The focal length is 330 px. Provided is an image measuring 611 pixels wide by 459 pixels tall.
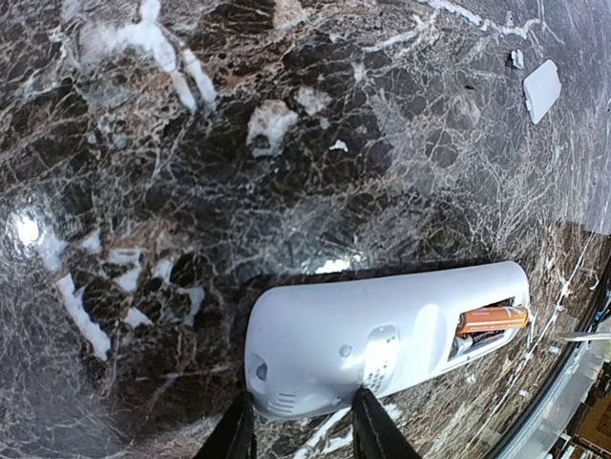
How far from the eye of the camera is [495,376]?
182 millimetres

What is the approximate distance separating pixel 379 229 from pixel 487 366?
5.55 inches

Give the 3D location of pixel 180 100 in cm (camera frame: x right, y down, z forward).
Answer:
(-2.9, -3.2, 7.4)

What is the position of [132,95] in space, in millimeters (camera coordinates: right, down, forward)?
(-40, -33, 68)

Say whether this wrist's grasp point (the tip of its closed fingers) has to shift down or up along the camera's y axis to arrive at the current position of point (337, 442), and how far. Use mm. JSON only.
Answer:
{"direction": "down", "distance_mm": 39}

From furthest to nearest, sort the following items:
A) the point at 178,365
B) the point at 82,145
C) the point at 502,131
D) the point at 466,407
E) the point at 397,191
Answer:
1. the point at 466,407
2. the point at 502,131
3. the point at 397,191
4. the point at 178,365
5. the point at 82,145

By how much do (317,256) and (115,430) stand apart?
87 mm

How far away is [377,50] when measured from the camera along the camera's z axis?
9.5 cm

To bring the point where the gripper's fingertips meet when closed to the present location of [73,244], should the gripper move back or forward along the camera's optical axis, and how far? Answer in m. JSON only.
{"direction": "back", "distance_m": 0.024}

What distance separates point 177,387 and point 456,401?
16.2 centimetres

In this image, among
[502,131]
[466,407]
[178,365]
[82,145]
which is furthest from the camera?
[466,407]

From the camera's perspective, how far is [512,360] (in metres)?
0.191

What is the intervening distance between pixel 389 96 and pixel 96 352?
0.119 m

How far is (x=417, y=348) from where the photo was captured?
0.321ft

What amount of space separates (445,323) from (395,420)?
0.069 meters

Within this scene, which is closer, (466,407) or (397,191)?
(397,191)

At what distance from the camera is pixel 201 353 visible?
88 mm

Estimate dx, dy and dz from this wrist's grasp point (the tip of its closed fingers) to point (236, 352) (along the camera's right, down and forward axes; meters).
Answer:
(-0.021, -0.017, 0.001)

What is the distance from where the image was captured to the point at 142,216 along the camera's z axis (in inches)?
2.96

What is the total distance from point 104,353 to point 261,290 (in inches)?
1.94

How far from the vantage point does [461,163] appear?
4.80 inches

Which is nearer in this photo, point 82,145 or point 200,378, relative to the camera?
point 82,145

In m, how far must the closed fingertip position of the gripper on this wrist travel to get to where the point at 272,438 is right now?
0.030

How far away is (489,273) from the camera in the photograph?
12.5 cm

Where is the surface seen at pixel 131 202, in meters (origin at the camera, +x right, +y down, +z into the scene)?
(-0.041, -0.007, 0.073)

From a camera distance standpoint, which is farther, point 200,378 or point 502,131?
point 502,131

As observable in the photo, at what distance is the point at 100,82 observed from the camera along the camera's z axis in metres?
0.064
